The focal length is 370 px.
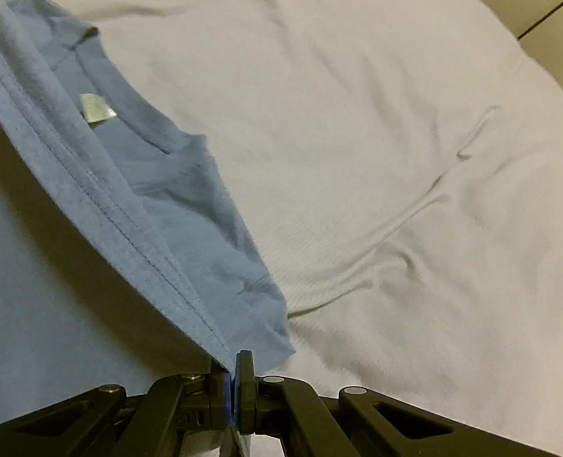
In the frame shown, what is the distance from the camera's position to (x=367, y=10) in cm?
47.8

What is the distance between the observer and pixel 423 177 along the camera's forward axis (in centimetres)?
37.6

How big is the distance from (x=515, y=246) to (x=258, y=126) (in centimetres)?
28.9

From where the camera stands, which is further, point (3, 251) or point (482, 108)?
point (482, 108)

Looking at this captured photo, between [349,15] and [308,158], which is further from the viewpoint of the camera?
[349,15]

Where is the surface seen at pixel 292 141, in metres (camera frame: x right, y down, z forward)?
(0.010, -0.080, 0.337)

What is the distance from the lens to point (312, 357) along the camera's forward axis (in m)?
0.27

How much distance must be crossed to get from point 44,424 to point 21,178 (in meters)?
0.20

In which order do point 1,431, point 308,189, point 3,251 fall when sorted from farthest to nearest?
1. point 308,189
2. point 3,251
3. point 1,431

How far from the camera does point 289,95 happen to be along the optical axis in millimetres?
365

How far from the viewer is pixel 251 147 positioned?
1.038ft

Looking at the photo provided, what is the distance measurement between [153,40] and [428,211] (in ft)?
1.05

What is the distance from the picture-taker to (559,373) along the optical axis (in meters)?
0.29

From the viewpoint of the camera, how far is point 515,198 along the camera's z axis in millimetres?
386

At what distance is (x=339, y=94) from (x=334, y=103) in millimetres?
20

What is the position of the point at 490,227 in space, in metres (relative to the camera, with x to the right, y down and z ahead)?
(0.221, -0.008, 0.353)

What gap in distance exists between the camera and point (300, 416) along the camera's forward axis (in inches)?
2.98

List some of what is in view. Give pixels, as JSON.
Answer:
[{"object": "pale neck label", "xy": [96, 107]}]
